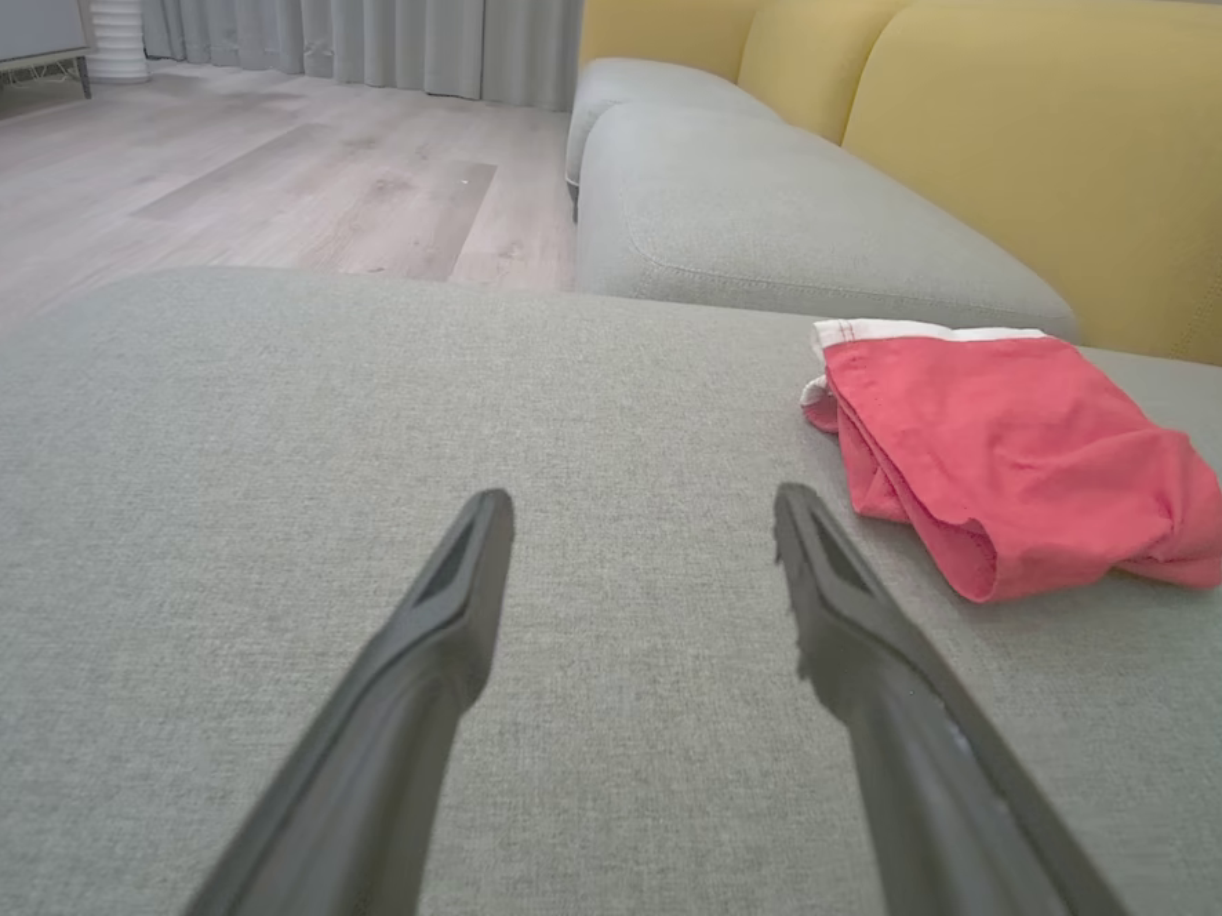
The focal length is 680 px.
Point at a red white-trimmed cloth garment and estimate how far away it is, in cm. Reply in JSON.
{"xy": [1004, 451], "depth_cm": 28.0}
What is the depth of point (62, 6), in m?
2.196
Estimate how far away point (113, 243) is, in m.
1.349
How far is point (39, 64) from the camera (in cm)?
214.1
